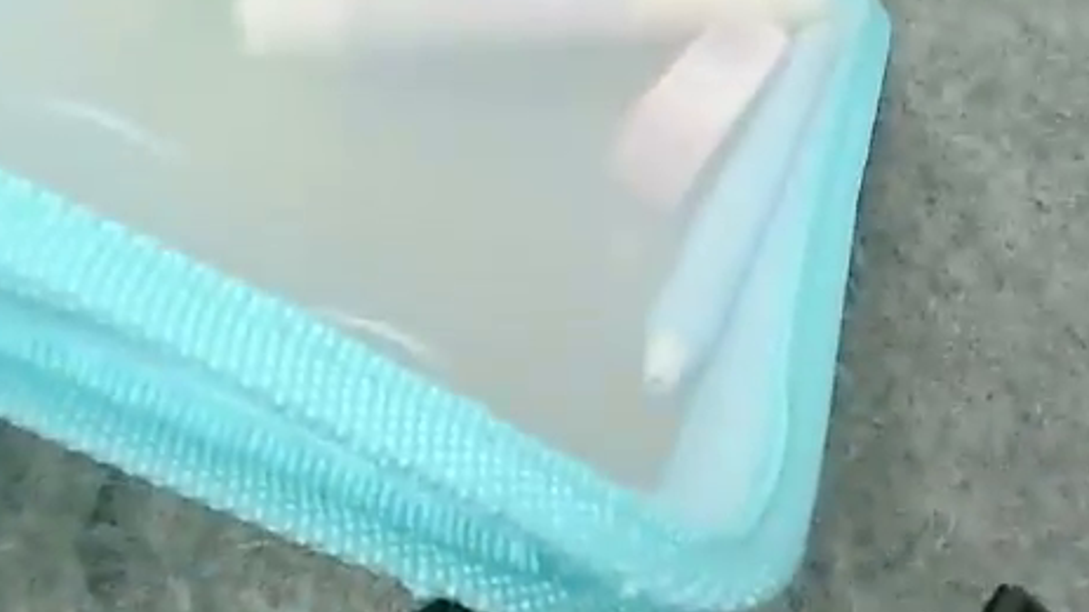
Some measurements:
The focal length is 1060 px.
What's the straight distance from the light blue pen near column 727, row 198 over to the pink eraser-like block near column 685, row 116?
Best guess: 0.023 m.

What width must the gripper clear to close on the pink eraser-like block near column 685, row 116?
Looks like 0.020 m.

